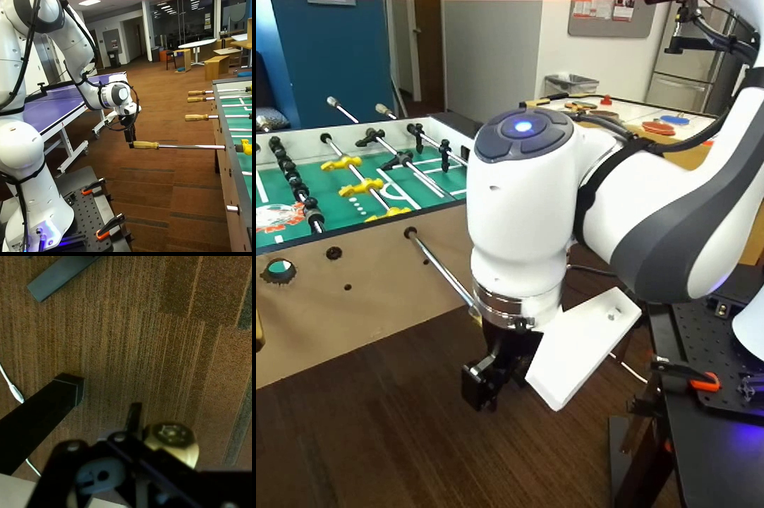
### Which would the camera see as farther away: the spot at pixel <20, 325> or the black table leg seen at <22, 423>?
The spot at pixel <20, 325> is further away.

### Checking: how far is the spot at pixel <73, 389> from my camera right now? Measure in mm.
About 1084 mm from the camera.

### Next, the distance between the spot at pixel <16, 315> and the spot at pixel <94, 468>. Measure in mm.
About 1136 mm, straight-line.

### If I'm looking through this camera, how far away is the spot at pixel <75, 285>? Measure in mm.
I'd say 1005 mm.

### Check whether the spot at pixel <107, 402> lies at a greater depth than the spot at pixel <94, 468>. Write 1 for yes and 0 for no.
1

